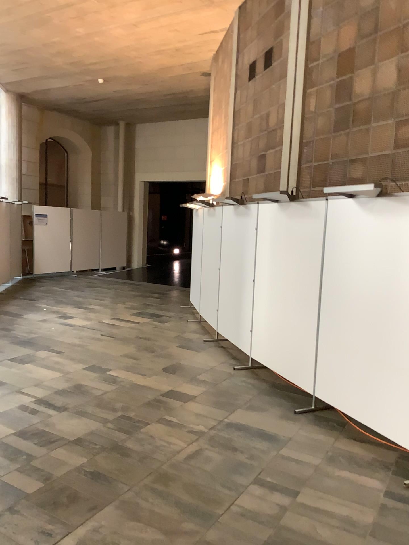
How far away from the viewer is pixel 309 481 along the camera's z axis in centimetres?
300

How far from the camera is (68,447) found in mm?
3295

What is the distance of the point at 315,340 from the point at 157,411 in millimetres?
1556

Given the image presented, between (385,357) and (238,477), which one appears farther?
(385,357)

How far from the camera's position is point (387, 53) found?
146 inches

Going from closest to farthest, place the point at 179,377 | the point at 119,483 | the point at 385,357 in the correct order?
1. the point at 119,483
2. the point at 385,357
3. the point at 179,377

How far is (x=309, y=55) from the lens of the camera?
4680 millimetres

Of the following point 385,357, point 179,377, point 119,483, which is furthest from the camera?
point 179,377

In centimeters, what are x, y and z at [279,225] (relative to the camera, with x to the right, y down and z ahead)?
(79, -43, 473)

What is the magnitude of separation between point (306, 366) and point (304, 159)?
6.94ft

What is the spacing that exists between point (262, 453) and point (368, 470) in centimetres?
74

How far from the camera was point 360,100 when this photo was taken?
399 centimetres

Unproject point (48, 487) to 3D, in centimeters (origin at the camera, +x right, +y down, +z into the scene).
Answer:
(-96, 137, 280)

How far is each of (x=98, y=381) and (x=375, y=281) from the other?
2837 millimetres

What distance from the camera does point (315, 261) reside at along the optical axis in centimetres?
412

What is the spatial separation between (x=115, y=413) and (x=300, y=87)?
12.3 ft

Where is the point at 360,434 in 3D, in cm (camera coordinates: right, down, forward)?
(126, 135, 364)

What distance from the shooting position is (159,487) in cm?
286

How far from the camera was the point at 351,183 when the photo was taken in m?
4.08

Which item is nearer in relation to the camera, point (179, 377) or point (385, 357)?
point (385, 357)

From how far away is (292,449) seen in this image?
3406 millimetres

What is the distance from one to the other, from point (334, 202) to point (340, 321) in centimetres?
103
